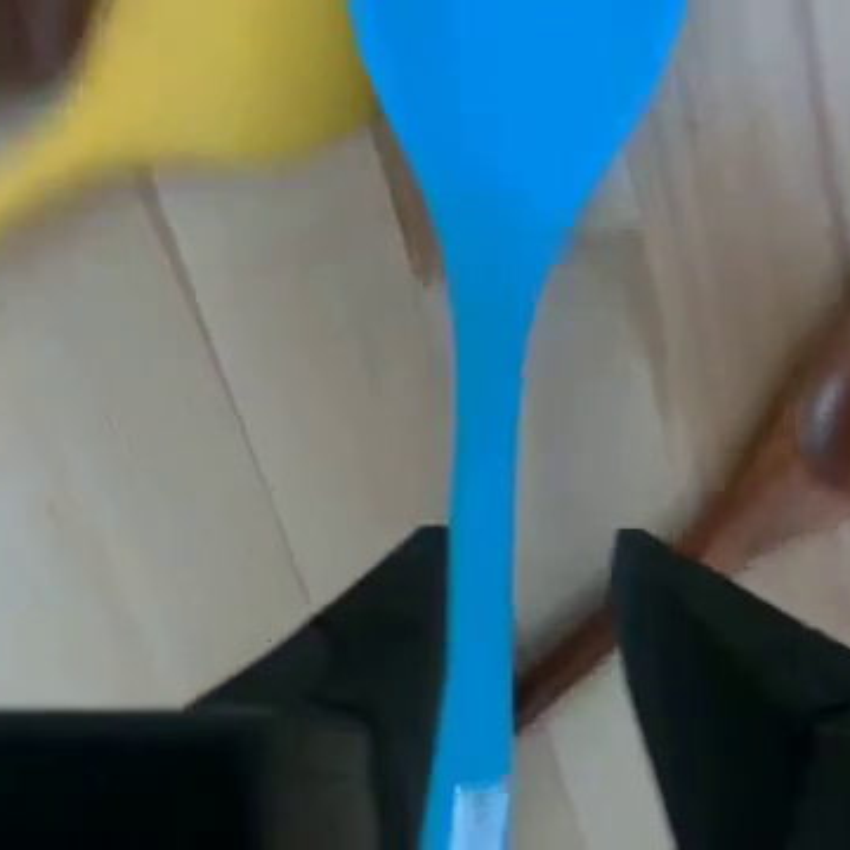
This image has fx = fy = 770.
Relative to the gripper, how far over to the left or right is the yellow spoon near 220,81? left 5.2 cm
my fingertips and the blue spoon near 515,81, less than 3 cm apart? no
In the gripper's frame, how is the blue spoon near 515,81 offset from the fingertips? left 0.3 cm; up 6.4 cm; forward 2.5 cm
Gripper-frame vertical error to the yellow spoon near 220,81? up 6.6 cm
